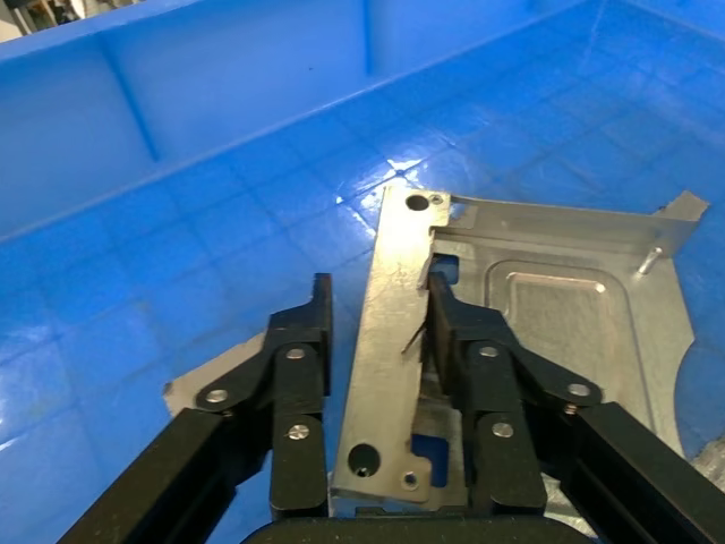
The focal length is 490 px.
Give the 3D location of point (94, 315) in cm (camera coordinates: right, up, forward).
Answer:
(-12.9, -2.1, 23.2)

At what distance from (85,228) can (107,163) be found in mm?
38

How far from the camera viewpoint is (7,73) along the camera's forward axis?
217 mm

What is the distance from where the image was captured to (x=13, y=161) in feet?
0.798

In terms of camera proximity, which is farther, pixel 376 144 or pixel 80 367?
pixel 376 144

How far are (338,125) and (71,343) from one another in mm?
203

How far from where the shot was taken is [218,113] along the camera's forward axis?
0.958 ft

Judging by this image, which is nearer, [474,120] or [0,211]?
[0,211]

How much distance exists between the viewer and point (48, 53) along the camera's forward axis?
0.221 metres

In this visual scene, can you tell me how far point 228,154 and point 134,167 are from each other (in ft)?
0.184

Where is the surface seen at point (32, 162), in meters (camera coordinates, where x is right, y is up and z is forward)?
(-0.171, 0.057, 0.249)

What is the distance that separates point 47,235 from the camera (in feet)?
0.875

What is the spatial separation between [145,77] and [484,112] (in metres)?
0.209

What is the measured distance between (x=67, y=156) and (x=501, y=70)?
0.293 metres

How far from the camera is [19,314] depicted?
233 mm

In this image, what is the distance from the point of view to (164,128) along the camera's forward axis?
27.9 centimetres

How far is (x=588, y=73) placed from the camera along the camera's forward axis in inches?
14.23

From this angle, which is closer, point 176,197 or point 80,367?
point 80,367

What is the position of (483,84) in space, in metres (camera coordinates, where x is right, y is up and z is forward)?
(0.085, 0.133, 0.353)

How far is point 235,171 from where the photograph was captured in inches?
11.70

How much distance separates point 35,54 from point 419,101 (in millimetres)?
224
